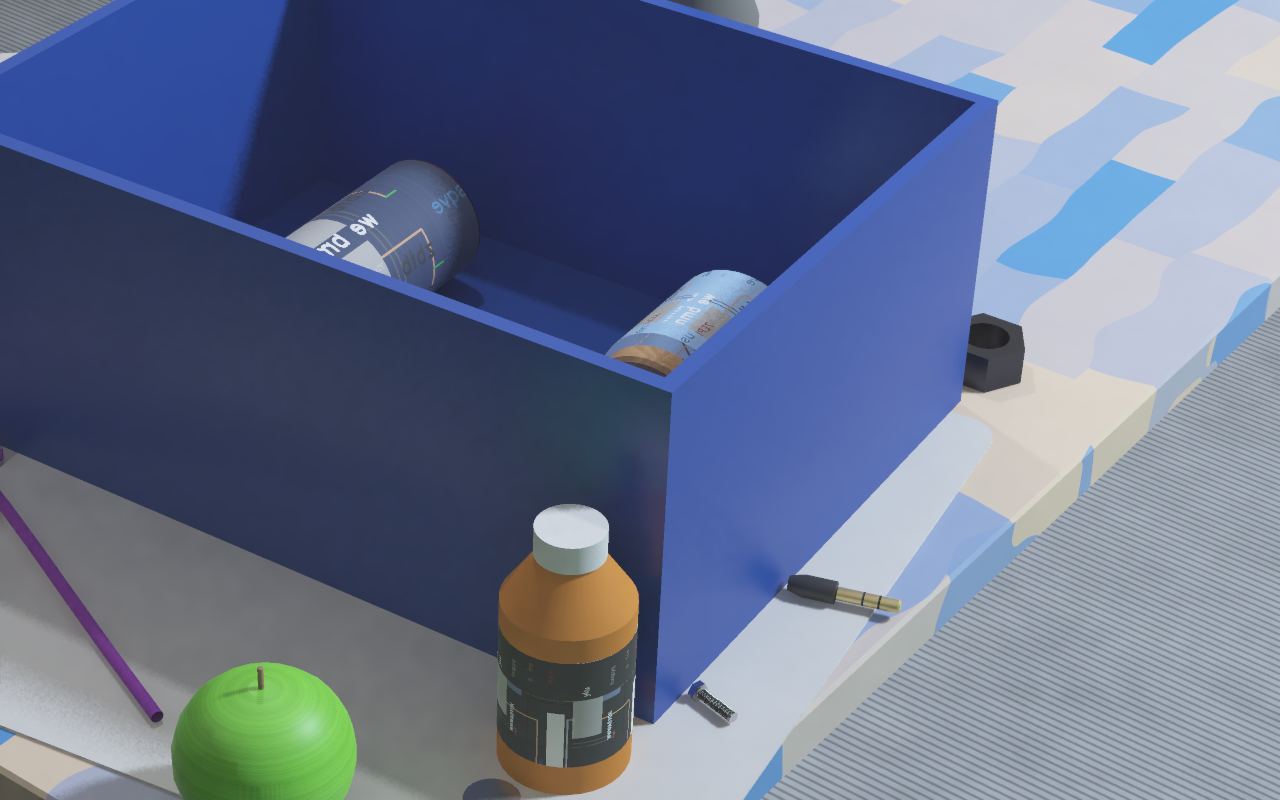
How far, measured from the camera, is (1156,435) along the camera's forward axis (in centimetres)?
297.3

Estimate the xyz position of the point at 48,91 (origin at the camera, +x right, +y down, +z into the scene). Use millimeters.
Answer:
(-281, -147, 1334)

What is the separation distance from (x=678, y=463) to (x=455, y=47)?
16.34 inches

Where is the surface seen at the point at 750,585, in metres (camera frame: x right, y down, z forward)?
(0.049, 0.082, 1.242)

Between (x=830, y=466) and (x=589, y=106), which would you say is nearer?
(x=830, y=466)

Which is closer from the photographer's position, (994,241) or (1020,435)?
(1020,435)

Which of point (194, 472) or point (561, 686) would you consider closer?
point (561, 686)

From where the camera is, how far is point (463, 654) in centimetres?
123.0

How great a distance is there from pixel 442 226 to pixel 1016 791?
1.231 metres

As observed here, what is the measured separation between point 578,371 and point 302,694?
0.168 meters

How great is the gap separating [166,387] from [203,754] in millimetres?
228

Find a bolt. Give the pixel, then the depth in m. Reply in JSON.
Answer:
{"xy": [714, 703], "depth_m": 1.200}

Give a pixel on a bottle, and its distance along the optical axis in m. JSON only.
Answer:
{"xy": [566, 658], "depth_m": 1.117}

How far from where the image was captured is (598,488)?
1147 mm

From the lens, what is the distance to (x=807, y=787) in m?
2.489

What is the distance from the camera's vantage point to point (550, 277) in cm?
148.9

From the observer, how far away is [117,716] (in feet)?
3.892

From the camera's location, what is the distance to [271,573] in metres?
1.272

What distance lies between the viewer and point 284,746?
3.566ft
